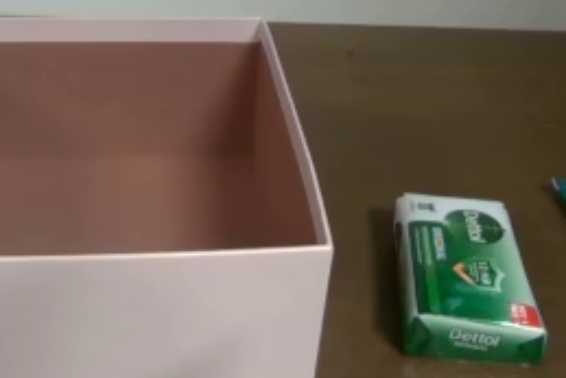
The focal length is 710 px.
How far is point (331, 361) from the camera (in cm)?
30.7
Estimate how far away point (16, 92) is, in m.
0.407
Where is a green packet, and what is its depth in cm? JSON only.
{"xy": [468, 298], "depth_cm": 30.4}
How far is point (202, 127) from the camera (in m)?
0.426
